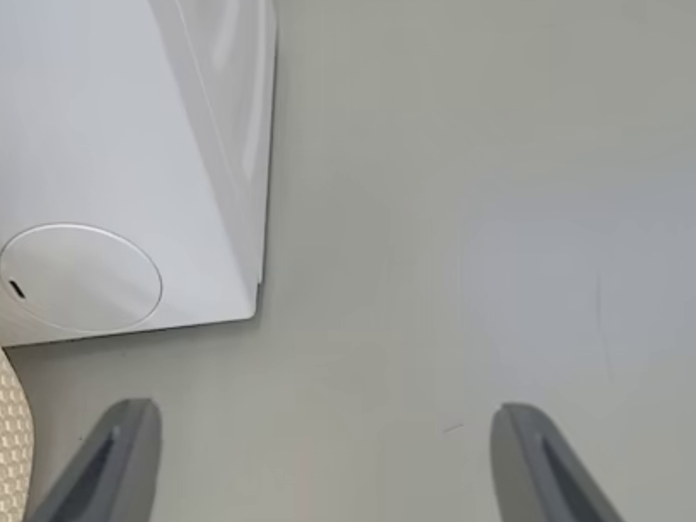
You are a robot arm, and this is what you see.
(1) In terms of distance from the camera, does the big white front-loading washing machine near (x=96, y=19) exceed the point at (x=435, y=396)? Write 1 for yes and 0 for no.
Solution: 0
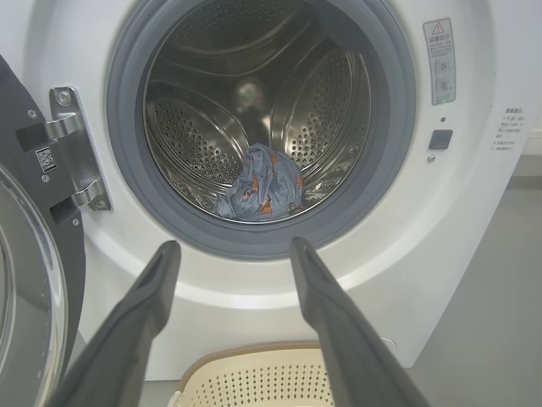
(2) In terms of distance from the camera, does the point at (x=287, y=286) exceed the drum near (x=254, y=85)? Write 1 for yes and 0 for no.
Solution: 0
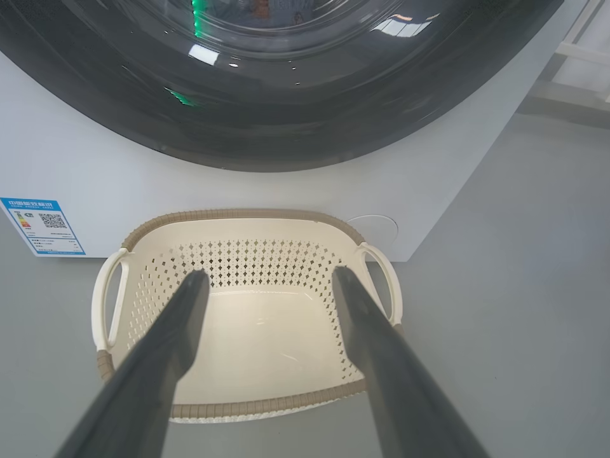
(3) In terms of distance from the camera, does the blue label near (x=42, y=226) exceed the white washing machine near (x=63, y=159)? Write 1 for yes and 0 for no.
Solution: 1
